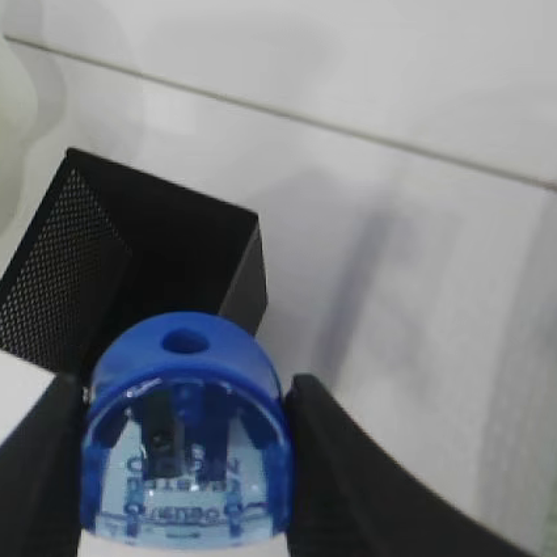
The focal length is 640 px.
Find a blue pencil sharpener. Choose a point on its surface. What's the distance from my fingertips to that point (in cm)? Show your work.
Where the fingertips would meet: at (180, 391), depth ≈ 12.1 cm
Blue pencil sharpener: at (185, 435), depth ≈ 9.6 cm
Forward = object depth − fingertip depth = 9.6 − 12.1 = -2.5 cm
Right of the fingertips ≈ 0.1 cm
Down from the fingertips ≈ 0.1 cm
Total distance = √(forward² + right² + down²) = √((-2.5)² + 0.1² + 0.1²) = 2.5 cm
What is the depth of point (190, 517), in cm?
9.8
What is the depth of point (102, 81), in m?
0.36
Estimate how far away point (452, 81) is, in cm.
32.6
